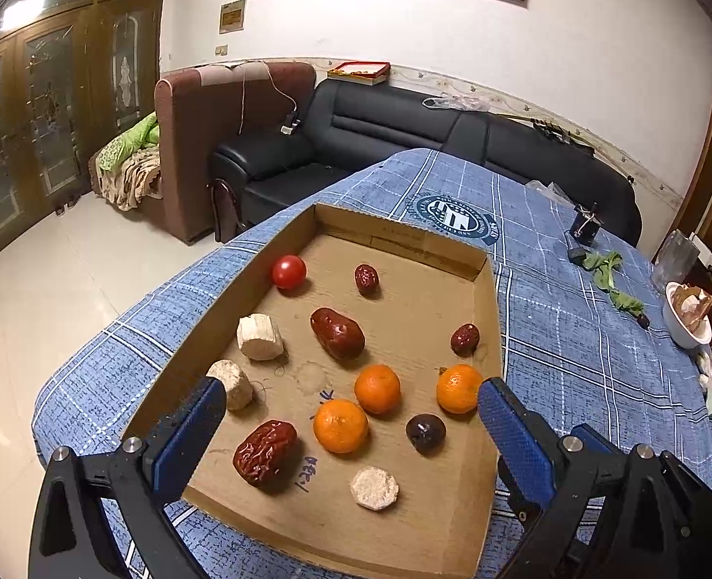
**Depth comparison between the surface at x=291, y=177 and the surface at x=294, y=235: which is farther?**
The surface at x=291, y=177.

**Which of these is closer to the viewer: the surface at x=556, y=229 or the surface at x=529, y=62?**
The surface at x=556, y=229.

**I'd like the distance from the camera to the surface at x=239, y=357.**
210 mm.

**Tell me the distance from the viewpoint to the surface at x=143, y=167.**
1322 mm.

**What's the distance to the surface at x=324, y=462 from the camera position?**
163 mm.

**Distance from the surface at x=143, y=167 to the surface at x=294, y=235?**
1695 mm.

